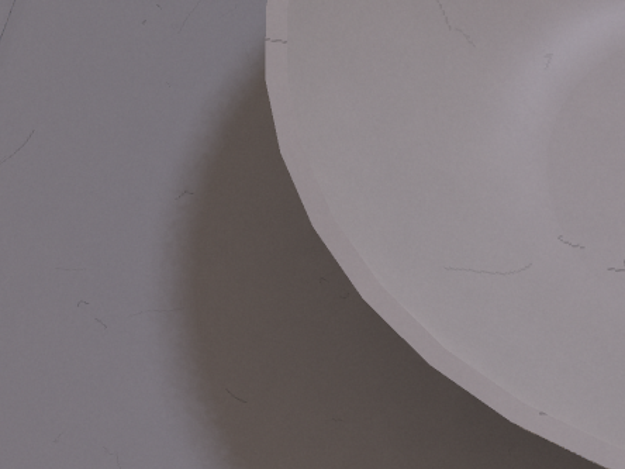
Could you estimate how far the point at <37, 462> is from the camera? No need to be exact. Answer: 0.25 m.
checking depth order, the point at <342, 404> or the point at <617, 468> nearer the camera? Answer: That would be the point at <617, 468>.
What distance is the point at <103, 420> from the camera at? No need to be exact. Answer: It's about 0.25 m away.
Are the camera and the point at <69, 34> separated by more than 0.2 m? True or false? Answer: True.
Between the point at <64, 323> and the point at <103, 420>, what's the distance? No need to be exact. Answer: 0.02 m or so.
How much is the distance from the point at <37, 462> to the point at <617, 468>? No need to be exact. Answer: Best guess: 0.09 m.
